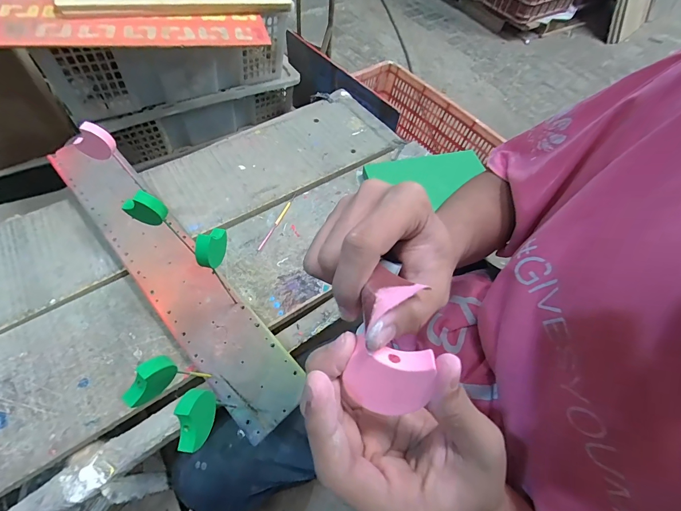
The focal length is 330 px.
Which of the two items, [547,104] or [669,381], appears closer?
[669,381]

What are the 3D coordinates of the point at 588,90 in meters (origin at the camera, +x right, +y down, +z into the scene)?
(1.666, -1.111, 2.201)

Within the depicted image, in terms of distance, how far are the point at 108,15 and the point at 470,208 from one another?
2.146ft

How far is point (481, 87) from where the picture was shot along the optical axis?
1995mm

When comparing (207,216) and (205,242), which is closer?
(205,242)

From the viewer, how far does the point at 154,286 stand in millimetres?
422

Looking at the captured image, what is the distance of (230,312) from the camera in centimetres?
41.2

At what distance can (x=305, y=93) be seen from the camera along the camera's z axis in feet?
2.783

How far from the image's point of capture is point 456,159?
57.0 centimetres

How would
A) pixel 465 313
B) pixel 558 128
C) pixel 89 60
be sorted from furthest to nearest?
pixel 89 60
pixel 465 313
pixel 558 128

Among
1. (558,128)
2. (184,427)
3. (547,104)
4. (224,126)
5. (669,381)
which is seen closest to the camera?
(669,381)

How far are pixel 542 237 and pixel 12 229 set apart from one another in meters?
0.672

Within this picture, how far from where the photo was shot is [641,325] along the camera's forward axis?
19.1 centimetres

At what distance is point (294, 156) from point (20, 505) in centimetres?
56.1

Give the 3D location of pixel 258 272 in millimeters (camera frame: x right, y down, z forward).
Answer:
(-116, 24, 464)

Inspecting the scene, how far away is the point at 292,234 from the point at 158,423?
0.292m

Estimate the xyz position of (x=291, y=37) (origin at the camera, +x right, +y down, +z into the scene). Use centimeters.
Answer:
(-12.1, -54.1, 81.3)

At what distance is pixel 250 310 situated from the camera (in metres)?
0.417

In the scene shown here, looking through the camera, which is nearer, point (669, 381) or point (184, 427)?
point (669, 381)

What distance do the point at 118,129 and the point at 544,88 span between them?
7.940ft

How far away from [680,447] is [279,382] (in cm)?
32.6

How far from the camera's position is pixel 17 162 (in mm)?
927

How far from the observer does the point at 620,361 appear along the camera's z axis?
201 millimetres
